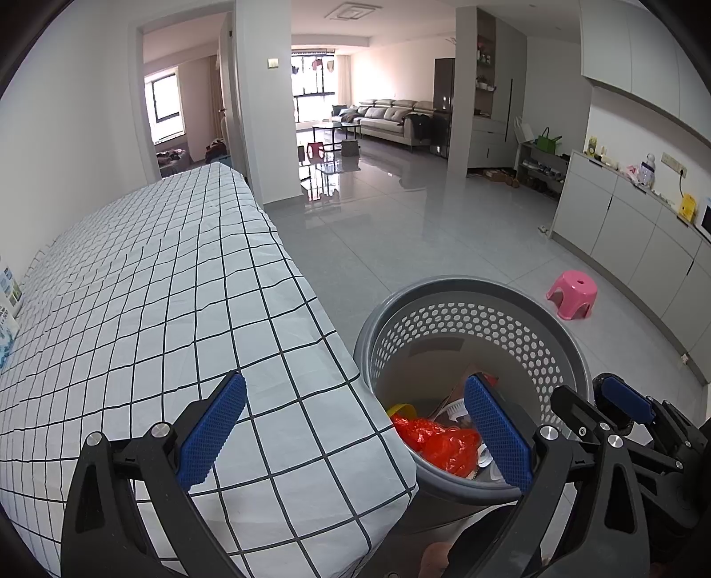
The distance between the lens and point <519, 238> is 186.2 centimetres.
The distance between the lens and point <379, 326> is 27.1 centimetres.
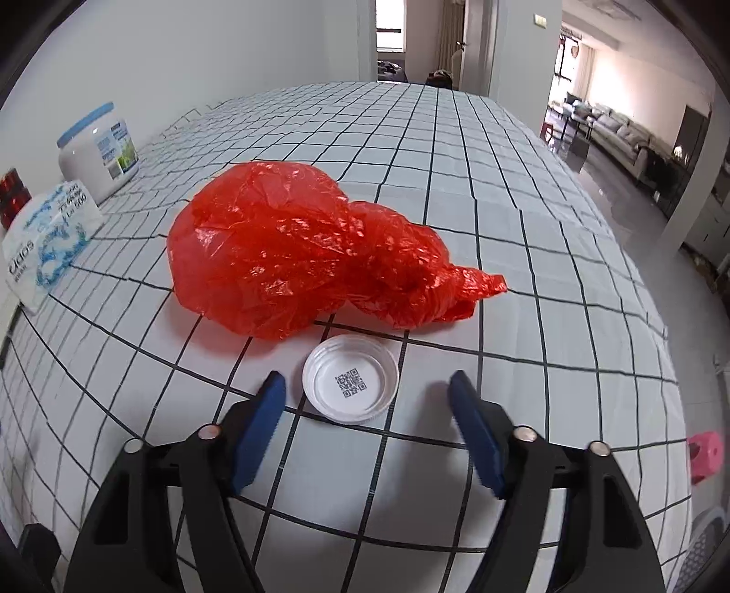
The distance between the lens and point <423, 304> is 9.2 centimetres.
The distance between the lens and point <328, 265> is 9.2 centimetres.
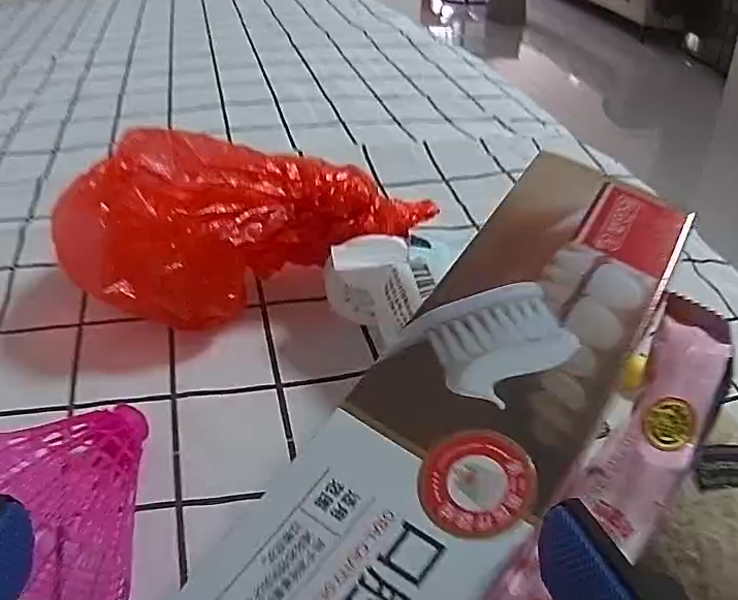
The distance between the lens and point <386, 361> is 14.7 centimetres.
The distance between the lens and point <573, 183> is 17.7 centimetres.
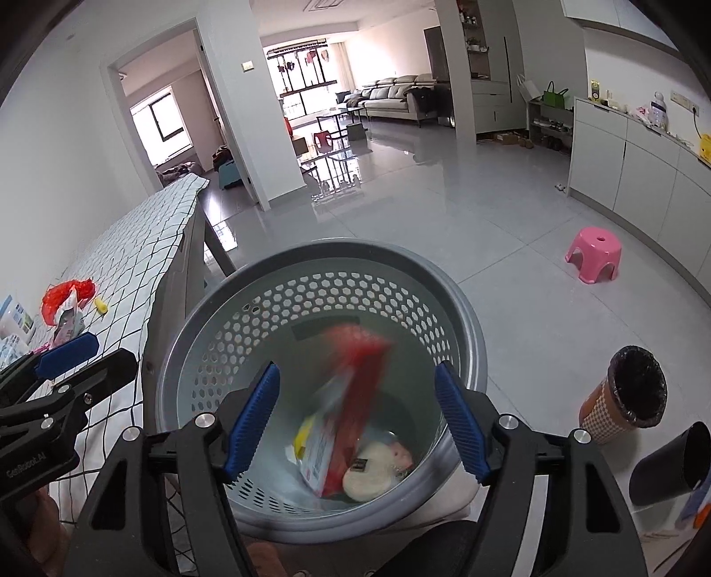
The distance between the lens and point <467, 278> is 119.2 centimetres.
The distance between the lens and point <433, 159> is 236.6 centimetres.
